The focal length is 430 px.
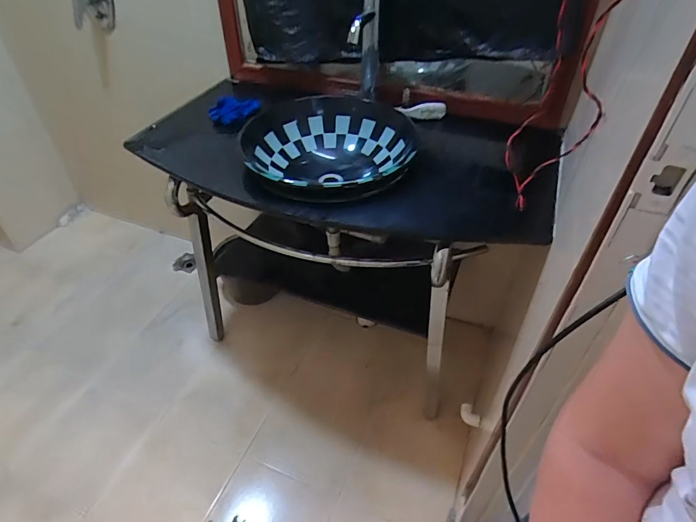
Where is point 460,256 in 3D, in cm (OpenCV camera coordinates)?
(24.4, -1.0, 93.9)

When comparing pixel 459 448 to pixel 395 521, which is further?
pixel 459 448

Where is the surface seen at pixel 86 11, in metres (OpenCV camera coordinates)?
(-0.746, -0.713, 1.234)

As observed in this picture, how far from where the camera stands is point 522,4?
0.985 m

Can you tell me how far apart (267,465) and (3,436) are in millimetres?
794

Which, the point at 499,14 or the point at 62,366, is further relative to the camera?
the point at 62,366

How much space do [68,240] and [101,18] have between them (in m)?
0.926

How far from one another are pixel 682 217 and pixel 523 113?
2.878ft

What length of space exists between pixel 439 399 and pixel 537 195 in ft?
2.411

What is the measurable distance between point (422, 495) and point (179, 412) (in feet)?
2.498

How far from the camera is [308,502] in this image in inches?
47.55

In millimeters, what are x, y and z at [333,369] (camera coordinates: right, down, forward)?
(-49, 375, 1490)

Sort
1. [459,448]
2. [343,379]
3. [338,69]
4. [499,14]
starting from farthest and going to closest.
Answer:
[343,379], [459,448], [338,69], [499,14]

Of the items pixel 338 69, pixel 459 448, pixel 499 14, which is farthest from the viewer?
pixel 459 448

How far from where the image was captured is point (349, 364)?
4.947 ft

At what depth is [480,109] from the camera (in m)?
1.069

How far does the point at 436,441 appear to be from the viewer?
133.9 cm

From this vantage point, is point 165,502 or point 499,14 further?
point 165,502

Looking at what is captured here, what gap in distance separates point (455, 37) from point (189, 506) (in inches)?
54.06

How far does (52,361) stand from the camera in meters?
1.494

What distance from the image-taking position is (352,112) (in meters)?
1.037

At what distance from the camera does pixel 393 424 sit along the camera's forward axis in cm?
137.9

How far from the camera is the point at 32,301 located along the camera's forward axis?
1612mm
